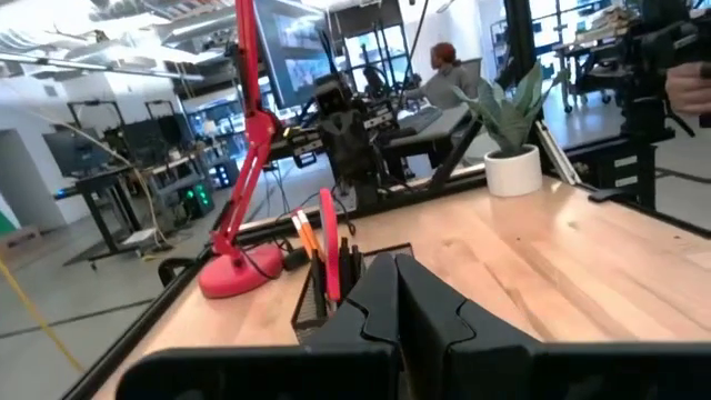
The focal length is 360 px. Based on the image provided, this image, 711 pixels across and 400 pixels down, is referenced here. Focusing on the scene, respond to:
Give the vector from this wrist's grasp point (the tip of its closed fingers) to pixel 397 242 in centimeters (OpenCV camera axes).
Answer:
(5.3, 4.5, 48.0)

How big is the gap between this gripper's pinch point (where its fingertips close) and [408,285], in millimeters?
26

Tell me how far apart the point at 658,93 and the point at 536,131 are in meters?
0.25

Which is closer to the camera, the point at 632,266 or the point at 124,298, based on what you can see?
the point at 632,266

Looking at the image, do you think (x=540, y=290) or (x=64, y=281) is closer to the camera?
(x=540, y=290)

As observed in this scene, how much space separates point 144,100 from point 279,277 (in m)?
5.09

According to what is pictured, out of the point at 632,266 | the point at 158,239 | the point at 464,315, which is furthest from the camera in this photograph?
the point at 158,239

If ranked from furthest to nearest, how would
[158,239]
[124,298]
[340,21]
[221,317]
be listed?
1. [158,239]
2. [340,21]
3. [124,298]
4. [221,317]

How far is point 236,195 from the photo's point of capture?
1.795 ft

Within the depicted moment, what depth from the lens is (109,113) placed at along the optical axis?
14.722ft

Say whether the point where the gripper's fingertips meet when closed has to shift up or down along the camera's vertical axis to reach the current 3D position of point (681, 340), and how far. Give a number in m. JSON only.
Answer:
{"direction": "down", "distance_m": 0.090}

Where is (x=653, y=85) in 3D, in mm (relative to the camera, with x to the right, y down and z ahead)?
(572, -230, 688)

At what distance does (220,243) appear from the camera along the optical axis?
583 mm

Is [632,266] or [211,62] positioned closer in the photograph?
[632,266]

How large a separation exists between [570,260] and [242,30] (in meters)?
0.48

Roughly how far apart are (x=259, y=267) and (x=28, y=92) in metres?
5.56

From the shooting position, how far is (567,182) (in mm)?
645

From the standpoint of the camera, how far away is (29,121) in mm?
4374

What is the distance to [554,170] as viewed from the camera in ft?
2.27

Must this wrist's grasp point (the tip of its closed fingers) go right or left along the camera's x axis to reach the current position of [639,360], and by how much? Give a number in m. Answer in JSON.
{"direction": "right", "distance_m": 0.017}

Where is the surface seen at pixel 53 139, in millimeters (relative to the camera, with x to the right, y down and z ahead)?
(-3012, -638, 3519)

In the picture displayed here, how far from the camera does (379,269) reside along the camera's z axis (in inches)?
3.64

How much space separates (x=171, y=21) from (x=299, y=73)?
4.13 meters

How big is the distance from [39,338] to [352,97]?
3.17 metres

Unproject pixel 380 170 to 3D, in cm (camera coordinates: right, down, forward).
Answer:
(4.7, -7.0, 75.7)

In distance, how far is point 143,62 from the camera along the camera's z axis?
454.6 centimetres

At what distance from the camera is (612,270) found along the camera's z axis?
38.4 centimetres
